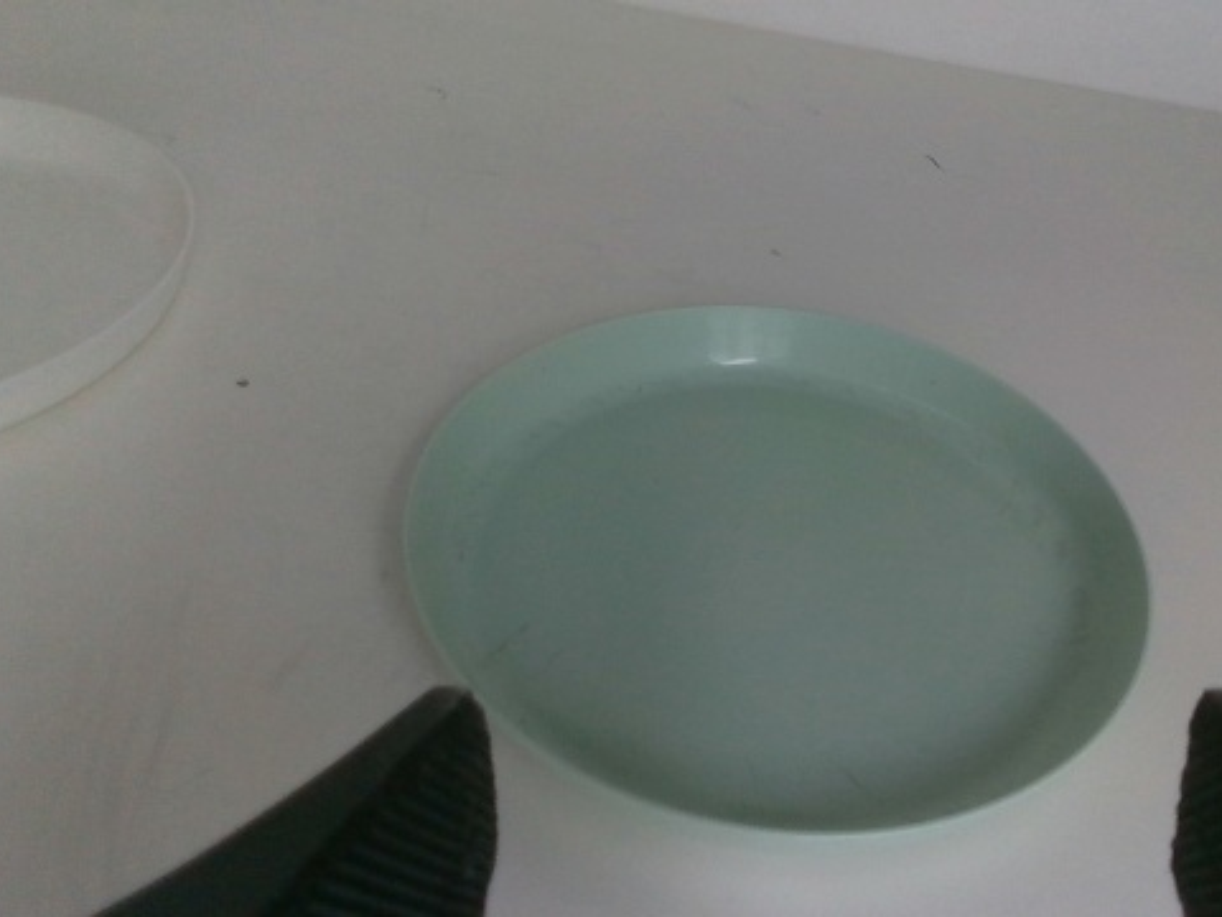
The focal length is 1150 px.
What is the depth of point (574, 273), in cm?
40.3
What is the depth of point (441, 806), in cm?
10.1
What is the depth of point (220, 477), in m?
0.308
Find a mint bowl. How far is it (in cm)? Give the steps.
Pixel: (772, 561)
Endpoints: (408, 516), (1149, 622)
Size in pixels = sqrt((1149 - 408)^2 + (622 - 516)^2) = 749 px
Real size ≈ 19.0 cm
Depth = focal length * real size / size in pixels = 1150 * 19.0 / 749 = 29.2 cm
